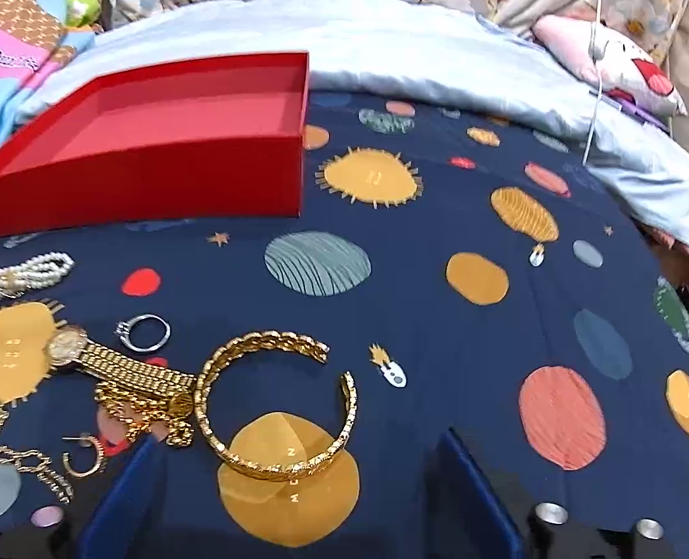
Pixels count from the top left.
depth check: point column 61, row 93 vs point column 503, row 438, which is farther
Point column 61, row 93.
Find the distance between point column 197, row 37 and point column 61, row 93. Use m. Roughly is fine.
Approx. 0.25 meters.
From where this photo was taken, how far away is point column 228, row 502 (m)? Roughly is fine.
Approx. 0.10 meters.
